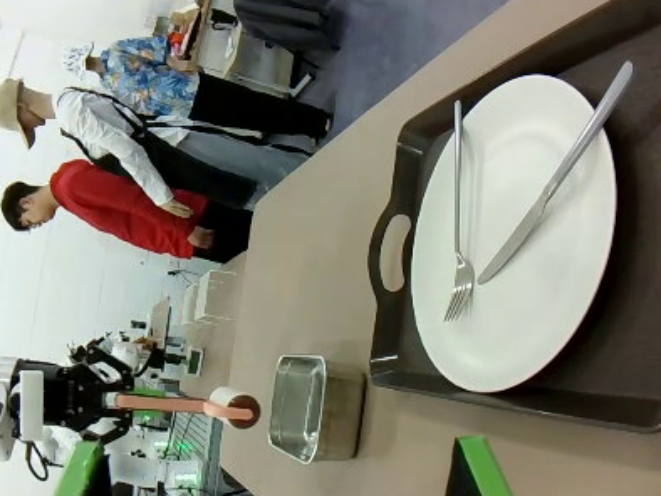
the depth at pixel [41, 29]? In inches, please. About 161.5 inches from the camera.
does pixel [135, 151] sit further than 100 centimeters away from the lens Yep.
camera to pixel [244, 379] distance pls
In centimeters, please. Somewhere near 117.1 centimeters.
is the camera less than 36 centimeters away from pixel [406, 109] Nope.
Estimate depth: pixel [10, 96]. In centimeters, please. 213.7 centimeters.
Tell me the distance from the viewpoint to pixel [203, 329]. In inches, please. 102.8 inches, roughly.
